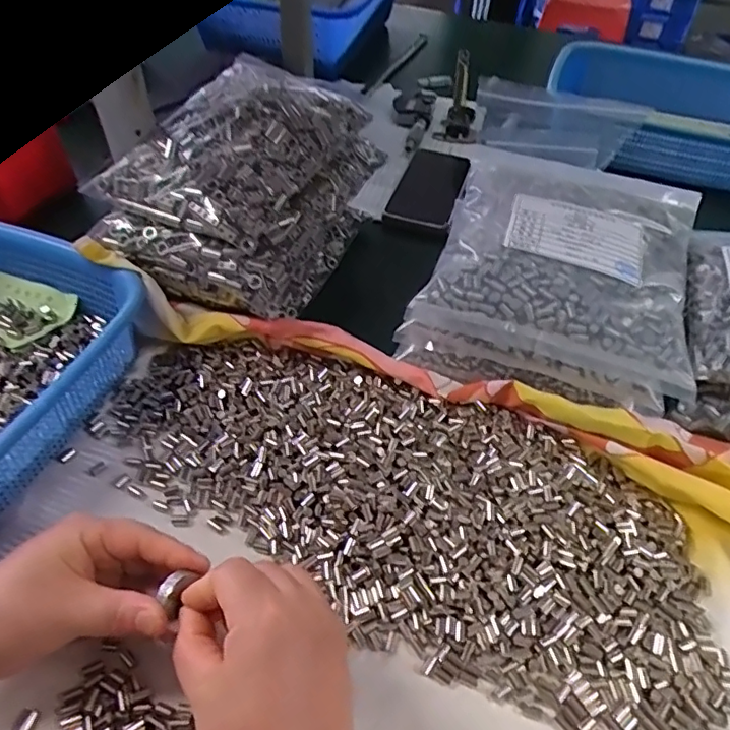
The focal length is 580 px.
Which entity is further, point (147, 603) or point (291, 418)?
point (291, 418)

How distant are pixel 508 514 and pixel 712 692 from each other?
0.470ft

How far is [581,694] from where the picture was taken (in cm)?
32.3

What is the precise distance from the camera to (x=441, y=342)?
0.429m

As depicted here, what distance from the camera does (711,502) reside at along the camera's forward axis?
38.1cm

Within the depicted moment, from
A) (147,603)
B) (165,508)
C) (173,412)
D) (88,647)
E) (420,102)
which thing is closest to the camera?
(147,603)

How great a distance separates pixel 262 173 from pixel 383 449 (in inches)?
8.57

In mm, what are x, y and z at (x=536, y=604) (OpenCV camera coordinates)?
(103, 144, 348)

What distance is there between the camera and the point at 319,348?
449mm

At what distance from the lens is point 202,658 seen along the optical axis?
25.8cm

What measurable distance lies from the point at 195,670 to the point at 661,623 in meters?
0.271

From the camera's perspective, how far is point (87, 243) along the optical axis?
421 mm

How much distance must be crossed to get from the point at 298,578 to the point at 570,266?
0.906 feet

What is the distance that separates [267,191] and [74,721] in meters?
0.347

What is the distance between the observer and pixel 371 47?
95.1 centimetres

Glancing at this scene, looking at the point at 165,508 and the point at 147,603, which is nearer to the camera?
the point at 147,603

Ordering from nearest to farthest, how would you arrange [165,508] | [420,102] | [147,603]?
[147,603] < [165,508] < [420,102]

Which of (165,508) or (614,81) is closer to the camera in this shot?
(165,508)

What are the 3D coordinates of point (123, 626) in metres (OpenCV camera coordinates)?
(-0.116, 0.126, 0.279)

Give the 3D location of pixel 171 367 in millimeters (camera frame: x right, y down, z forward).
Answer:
(-153, 2, 458)

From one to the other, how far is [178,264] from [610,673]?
1.284ft

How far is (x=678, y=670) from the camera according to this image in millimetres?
332

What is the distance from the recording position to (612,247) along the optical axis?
41.9 cm
